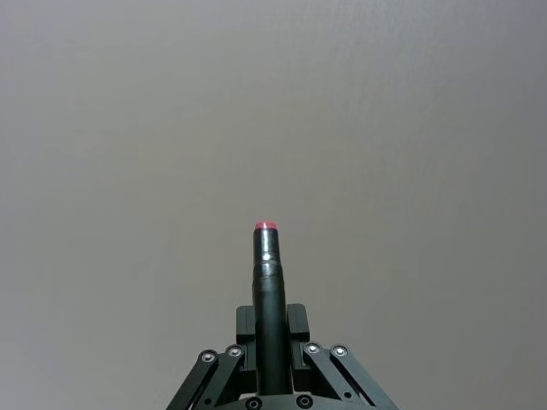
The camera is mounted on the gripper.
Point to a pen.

(266, 278)

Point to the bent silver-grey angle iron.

I'd need a view that shows the bent silver-grey angle iron, and this one doesn't.

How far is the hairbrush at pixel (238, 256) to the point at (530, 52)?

The camera can't see the hairbrush from here.

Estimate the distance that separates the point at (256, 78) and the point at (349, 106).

I'd say 7.8 cm.

